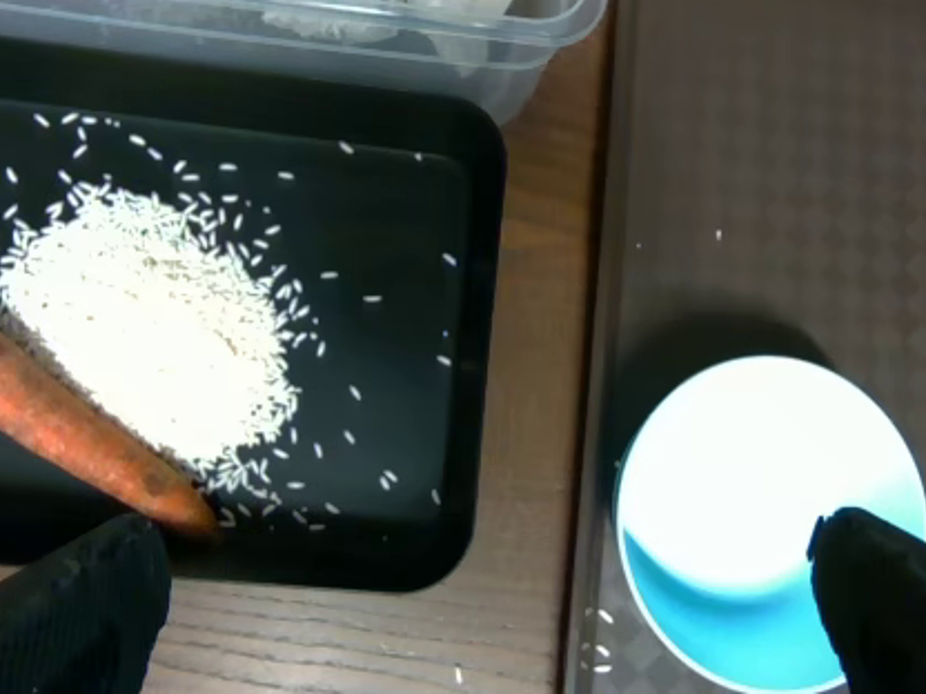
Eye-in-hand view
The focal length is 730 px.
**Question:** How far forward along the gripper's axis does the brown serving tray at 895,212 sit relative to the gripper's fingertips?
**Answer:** 0.255m

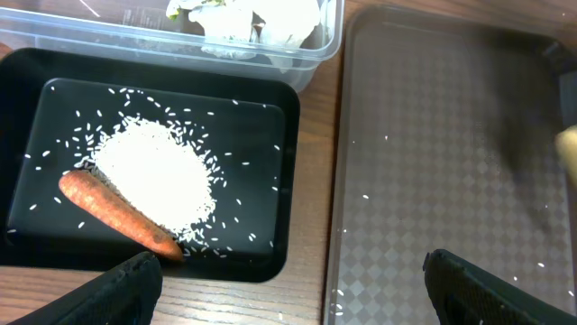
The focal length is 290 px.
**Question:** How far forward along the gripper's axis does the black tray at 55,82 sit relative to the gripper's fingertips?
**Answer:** 0.230m

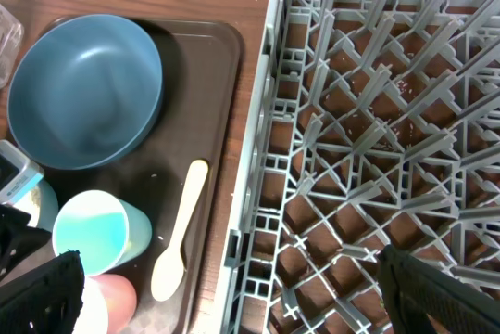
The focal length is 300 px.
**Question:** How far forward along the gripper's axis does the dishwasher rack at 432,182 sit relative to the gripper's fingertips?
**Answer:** 0.197m

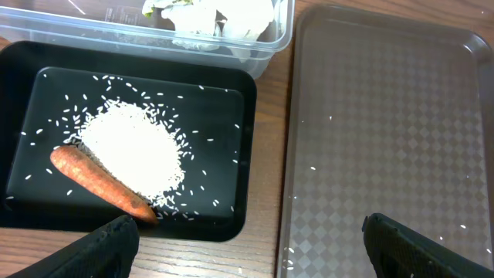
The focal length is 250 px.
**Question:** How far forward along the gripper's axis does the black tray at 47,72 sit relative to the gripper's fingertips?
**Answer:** 0.230m

